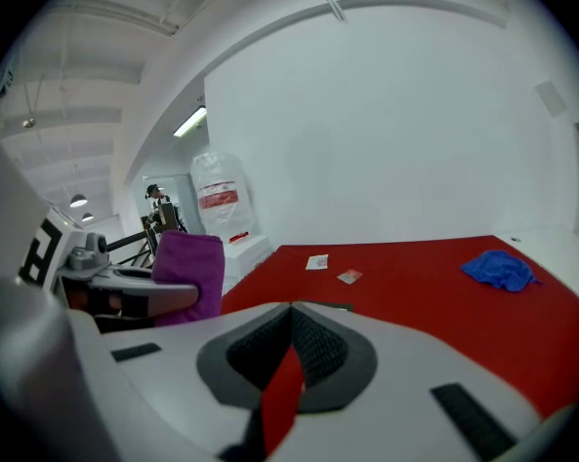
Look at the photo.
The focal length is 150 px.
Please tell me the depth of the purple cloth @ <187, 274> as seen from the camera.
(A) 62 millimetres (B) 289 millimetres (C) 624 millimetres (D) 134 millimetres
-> D
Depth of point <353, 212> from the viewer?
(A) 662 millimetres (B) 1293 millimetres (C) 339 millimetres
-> A
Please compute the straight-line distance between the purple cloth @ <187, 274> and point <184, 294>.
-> 24 millimetres
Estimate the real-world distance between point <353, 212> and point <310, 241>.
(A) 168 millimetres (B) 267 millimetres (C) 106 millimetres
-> B
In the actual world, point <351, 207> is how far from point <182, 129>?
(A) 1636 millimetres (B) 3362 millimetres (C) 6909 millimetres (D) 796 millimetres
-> B
